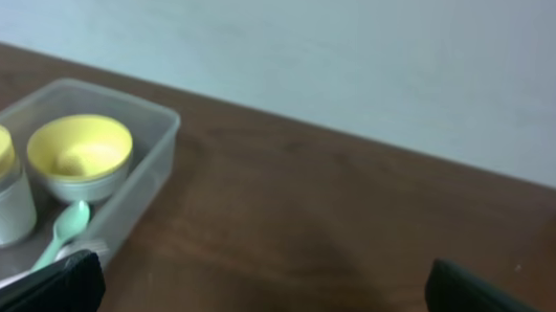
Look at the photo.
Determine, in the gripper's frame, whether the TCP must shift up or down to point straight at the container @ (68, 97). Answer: Down.
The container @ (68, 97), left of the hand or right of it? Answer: Left.
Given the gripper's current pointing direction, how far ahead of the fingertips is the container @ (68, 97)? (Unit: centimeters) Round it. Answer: 36 centimeters.
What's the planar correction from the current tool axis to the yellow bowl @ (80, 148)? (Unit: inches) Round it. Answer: Left: 10 inches, down: 4 inches.
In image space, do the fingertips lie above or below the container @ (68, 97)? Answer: Below.
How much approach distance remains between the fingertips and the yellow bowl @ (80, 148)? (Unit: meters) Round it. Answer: 0.34 meters.
